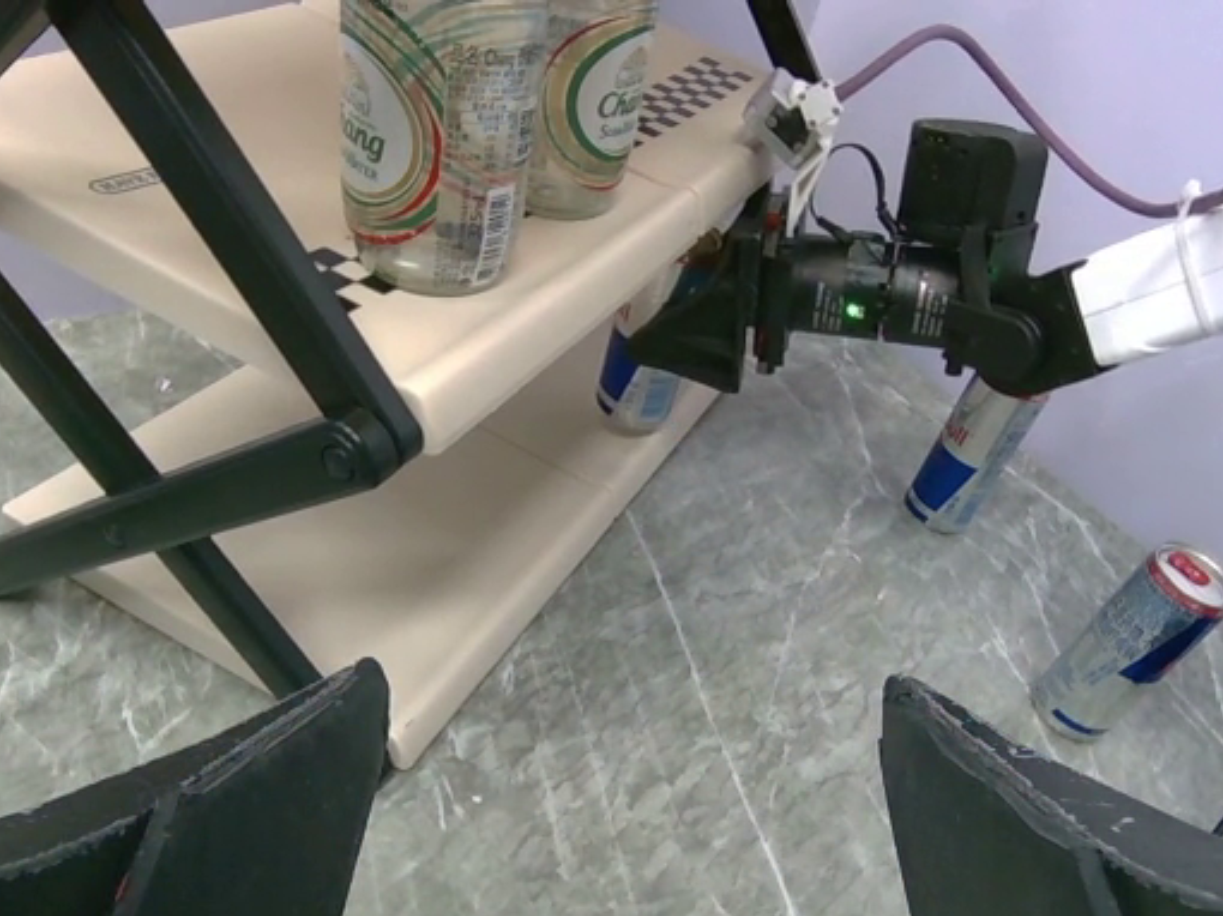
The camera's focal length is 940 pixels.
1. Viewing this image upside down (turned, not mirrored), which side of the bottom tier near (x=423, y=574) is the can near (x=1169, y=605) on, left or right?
left
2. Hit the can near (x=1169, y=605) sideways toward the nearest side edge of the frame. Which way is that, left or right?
right
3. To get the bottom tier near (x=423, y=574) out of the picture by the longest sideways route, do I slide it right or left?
right
